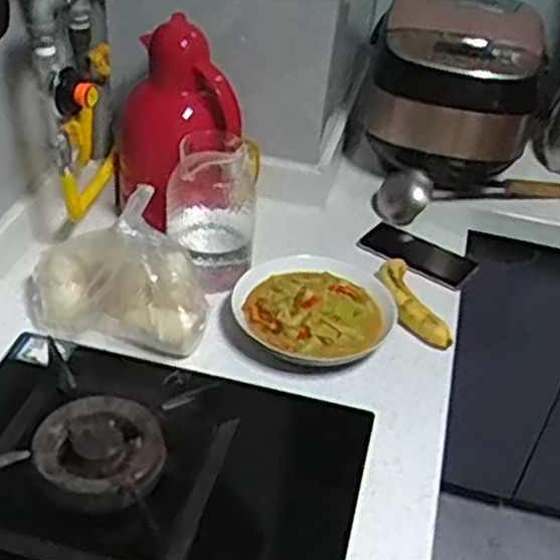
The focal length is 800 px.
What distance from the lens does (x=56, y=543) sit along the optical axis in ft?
2.353

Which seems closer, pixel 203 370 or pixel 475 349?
pixel 203 370

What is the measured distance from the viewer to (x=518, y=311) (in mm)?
1351

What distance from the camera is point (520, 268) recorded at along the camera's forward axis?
1259 mm

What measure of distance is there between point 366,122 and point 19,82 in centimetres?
55.7

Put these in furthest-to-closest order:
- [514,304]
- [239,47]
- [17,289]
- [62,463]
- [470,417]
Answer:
[470,417] > [514,304] > [239,47] > [17,289] > [62,463]

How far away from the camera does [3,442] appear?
83.1 centimetres

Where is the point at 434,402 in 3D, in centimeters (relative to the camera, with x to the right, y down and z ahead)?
(17.2, 13.6, 88.6)

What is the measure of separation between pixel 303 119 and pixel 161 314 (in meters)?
0.402

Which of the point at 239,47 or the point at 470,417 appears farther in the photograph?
the point at 470,417

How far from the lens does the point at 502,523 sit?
5.291 ft

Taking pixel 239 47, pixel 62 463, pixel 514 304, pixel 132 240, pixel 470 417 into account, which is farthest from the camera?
pixel 470 417

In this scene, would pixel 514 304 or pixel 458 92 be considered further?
pixel 514 304

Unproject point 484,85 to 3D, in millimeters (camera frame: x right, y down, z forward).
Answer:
(268, -255, 1067)

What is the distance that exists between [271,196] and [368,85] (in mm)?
215

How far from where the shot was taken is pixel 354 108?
1270 mm

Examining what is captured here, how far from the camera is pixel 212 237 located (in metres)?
1.031

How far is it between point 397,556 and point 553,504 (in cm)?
100.2

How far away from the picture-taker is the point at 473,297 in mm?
1346

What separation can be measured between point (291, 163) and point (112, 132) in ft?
0.839

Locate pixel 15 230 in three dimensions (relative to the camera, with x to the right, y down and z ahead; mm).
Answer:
(-337, -62, 1031)

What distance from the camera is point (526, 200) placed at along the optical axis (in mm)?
1214

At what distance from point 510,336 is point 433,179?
1.253 feet
